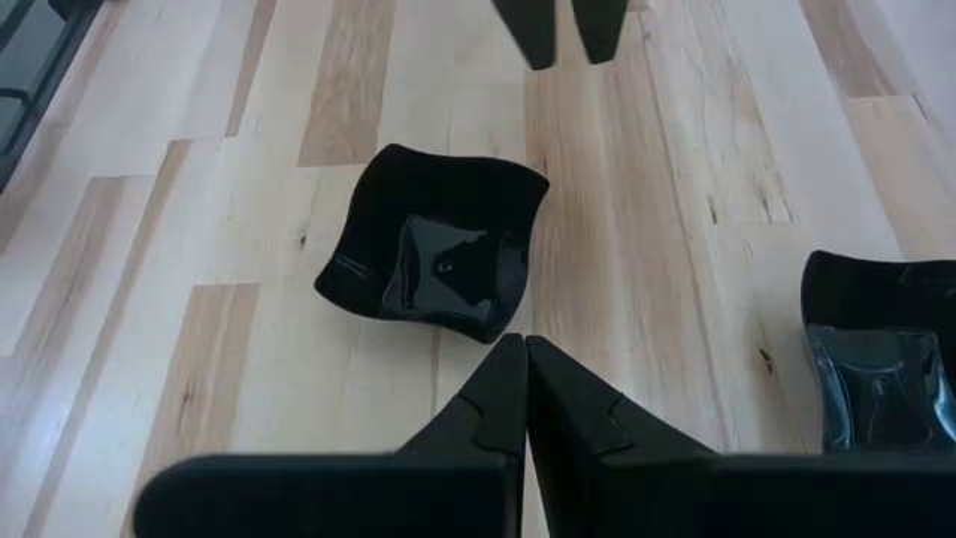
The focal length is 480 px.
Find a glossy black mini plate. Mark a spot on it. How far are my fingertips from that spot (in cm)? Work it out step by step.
Where the fingertips would meet: pixel (524, 354), depth ≈ 10.9 cm
Glossy black mini plate: pixel (426, 266), depth ≈ 24.8 cm
Forward = object depth − fingertip depth = 24.8 − 10.9 = 13.9 cm
Right of the fingertips ≈ -3.7 cm
Down from the fingertips ≈ -2.1 cm
Straight-line distance = √(forward² + right² + down²) = √(13.9² + (-3.7)² + (-2.1)²) = 14.5 cm
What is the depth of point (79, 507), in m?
0.212
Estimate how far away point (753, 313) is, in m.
0.224
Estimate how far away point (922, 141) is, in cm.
25.5
